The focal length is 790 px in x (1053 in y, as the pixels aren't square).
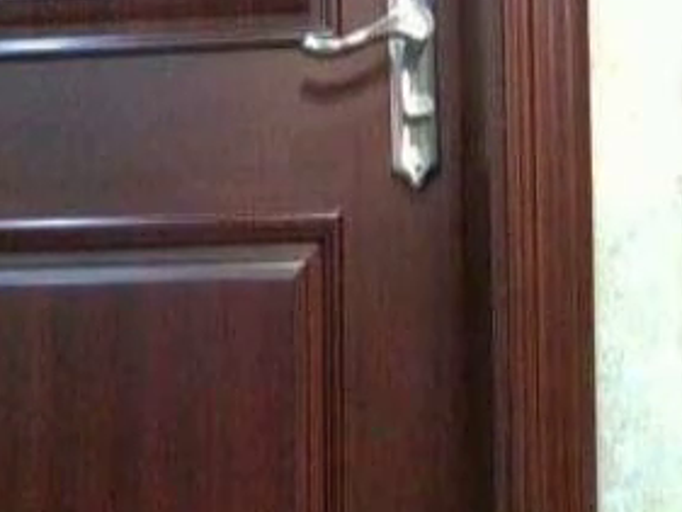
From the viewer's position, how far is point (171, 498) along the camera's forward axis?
0.72m

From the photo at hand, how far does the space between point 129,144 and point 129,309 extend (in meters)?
0.12

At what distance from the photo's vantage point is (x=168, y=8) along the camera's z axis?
770 mm

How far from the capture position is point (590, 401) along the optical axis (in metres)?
0.63

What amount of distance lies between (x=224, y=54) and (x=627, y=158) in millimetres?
362

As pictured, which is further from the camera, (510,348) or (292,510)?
(292,510)

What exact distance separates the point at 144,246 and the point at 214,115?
11.6 cm

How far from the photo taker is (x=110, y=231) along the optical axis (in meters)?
0.74

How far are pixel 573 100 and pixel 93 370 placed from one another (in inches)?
17.81

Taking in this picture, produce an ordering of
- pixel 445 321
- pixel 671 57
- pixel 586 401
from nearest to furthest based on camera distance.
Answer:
pixel 586 401 < pixel 671 57 < pixel 445 321

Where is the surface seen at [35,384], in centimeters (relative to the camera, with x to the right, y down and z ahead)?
(-29.2, 9.1, 72.0)

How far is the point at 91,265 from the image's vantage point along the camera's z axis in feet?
2.42

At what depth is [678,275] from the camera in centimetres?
67.4

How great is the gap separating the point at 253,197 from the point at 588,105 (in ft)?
0.96

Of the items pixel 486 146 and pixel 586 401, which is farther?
pixel 486 146

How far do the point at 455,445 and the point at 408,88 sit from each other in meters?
0.25

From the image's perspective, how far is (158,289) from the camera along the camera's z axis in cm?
73.9

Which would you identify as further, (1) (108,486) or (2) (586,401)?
(1) (108,486)

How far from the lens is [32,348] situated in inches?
28.50

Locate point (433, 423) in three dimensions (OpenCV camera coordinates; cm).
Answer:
(8.3, 11.7, 74.1)

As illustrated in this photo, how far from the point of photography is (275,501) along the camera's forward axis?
72.6 centimetres

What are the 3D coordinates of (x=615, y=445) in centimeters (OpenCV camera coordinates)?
(21.5, 11.5, 65.6)

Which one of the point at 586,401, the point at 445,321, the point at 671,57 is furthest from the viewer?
the point at 445,321
